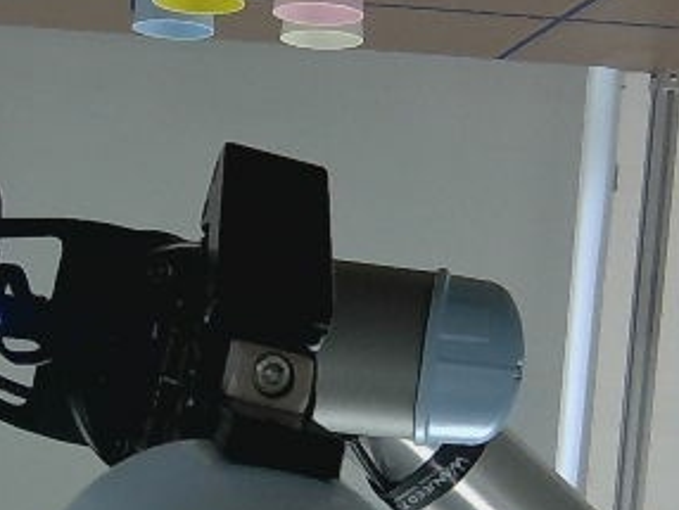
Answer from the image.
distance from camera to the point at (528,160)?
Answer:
8.8 ft.
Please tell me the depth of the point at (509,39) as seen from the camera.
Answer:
4.6 ft.
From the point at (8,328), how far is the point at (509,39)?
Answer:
3.8 ft.
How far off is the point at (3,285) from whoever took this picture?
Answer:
1.1 ft.
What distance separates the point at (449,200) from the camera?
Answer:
8.7 ft.
